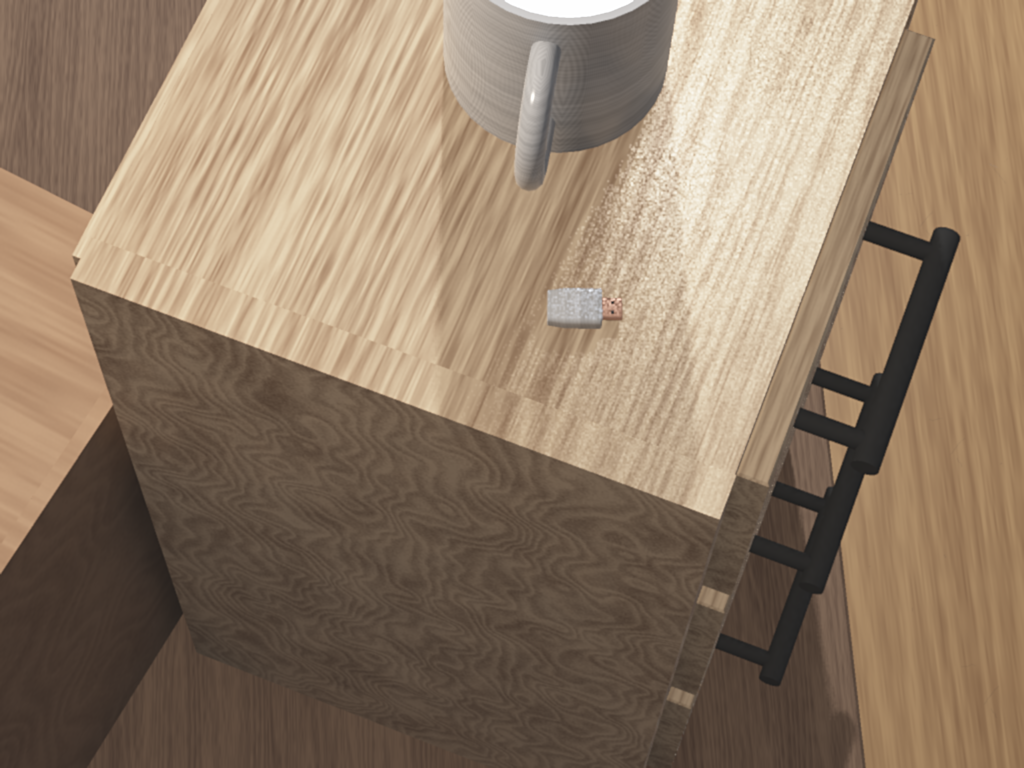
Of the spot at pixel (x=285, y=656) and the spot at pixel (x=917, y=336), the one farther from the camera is the spot at pixel (x=285, y=656).
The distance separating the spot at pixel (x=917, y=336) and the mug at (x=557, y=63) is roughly 204 mm.
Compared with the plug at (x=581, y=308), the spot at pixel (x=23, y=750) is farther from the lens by 263 mm.
